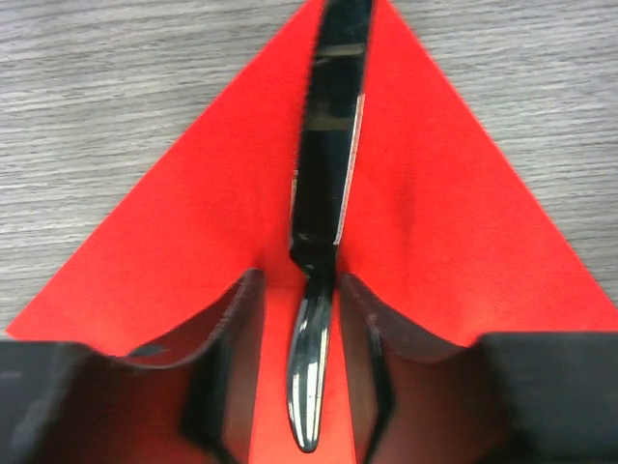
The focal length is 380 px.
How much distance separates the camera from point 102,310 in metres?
0.16

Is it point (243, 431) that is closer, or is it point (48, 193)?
point (243, 431)

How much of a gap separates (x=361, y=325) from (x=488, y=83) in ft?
0.30

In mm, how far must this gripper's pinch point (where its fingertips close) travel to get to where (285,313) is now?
19

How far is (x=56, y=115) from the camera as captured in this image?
0.13 metres

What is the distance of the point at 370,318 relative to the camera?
93 mm

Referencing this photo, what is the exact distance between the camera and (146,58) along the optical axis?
125mm

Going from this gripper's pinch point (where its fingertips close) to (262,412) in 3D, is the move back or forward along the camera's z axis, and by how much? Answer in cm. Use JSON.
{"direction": "forward", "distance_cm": 2.7}

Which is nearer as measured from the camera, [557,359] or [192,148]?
[557,359]

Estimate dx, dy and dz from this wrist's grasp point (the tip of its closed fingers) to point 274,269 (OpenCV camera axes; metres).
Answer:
(-0.011, -0.004, 0.003)

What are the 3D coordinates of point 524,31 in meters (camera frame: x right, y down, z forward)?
(0.068, -0.064, 0.118)

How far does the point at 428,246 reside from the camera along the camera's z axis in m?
0.15

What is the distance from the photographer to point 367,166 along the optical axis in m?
0.14

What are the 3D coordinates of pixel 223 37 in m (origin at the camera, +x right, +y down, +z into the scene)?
(-0.028, -0.064, 0.122)

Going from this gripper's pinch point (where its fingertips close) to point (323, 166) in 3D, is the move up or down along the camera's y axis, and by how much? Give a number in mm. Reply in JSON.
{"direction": "up", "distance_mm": 42}

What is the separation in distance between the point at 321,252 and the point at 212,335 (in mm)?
68

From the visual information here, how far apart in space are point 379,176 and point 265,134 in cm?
4.3

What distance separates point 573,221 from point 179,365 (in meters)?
0.15

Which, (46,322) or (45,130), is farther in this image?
(46,322)

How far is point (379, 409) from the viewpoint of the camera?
71 millimetres

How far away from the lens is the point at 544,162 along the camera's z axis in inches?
5.25

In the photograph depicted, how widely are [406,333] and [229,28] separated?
10.6 cm

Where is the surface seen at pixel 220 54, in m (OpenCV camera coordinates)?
(-0.029, -0.059, 0.124)

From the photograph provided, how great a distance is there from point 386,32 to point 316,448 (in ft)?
0.58

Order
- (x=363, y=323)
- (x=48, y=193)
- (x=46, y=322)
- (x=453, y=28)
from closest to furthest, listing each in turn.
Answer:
(x=363, y=323) < (x=453, y=28) < (x=48, y=193) < (x=46, y=322)

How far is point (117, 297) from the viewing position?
0.522ft

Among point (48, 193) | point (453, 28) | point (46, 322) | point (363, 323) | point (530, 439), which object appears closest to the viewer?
point (530, 439)
